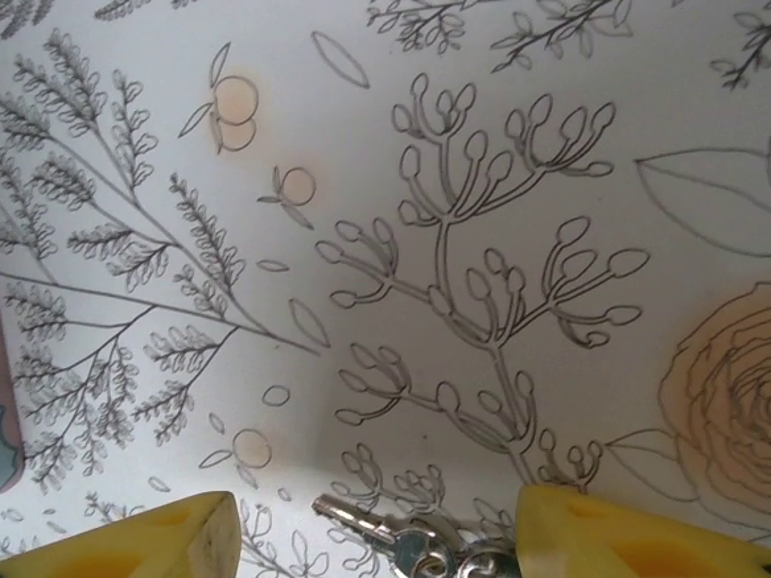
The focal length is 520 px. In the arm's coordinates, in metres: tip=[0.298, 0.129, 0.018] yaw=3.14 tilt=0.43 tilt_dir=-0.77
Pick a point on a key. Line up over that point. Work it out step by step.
Key: at (388, 528)
Where the gripper would land: (389, 492)
Error right in the image: about 0.000 m
Error up in the image: about -0.008 m
Image right, in the arm's axes = (cos(yaw), sin(yaw)) = (cos(3.14), sin(3.14)) = (-1.000, 0.002)
Image up, in the arm's axes = (-sin(yaw), cos(yaw)) = (-0.002, -1.000)
Move = error right * image right + error up * image up = 0.000 * (-1.000, 0.002) + (-0.008) * (-0.002, -1.000) = (0.000, 0.008) m
Goal = tip + move = (0.298, 0.129) + (0.000, 0.008) = (0.298, 0.137) m
Length of the move = sqrt(0.000^2 + 0.008^2) = 0.008 m
Already lined up (within 0.02 m)? 0.008 < 0.02, so yes
